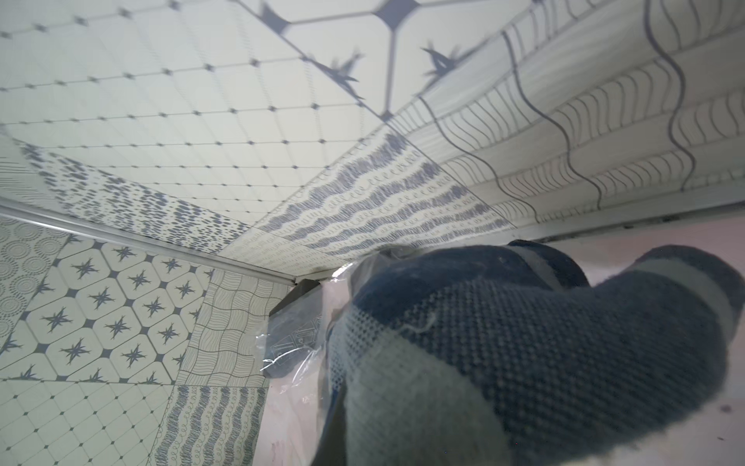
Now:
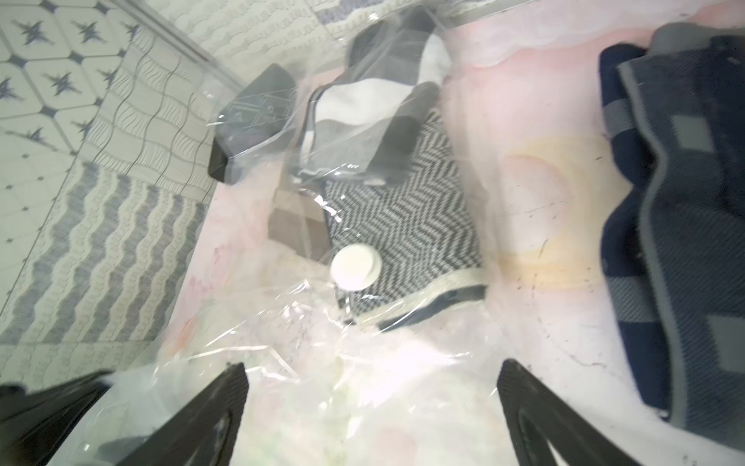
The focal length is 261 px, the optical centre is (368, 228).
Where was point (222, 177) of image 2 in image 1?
[274, 375]
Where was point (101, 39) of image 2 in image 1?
[191, 290]
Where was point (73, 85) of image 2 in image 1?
[174, 331]
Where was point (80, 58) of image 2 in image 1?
[179, 310]
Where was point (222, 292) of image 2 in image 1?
out of view
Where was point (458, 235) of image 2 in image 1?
out of view
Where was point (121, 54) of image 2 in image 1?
[204, 294]
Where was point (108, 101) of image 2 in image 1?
[195, 332]
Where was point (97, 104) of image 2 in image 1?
[188, 338]
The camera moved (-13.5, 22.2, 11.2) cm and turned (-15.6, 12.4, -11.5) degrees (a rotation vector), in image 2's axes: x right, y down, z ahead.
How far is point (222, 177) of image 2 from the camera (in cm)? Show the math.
Match in image 1: (274, 375)
Lens distortion: small, but non-square pixels can throw off triangulation
Estimated depth ≈ 61.1 cm
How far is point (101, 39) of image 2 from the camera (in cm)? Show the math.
Match in image 1: (191, 290)
Lens distortion: small, but non-square pixels can throw off triangulation
Estimated depth ≈ 54.6 cm
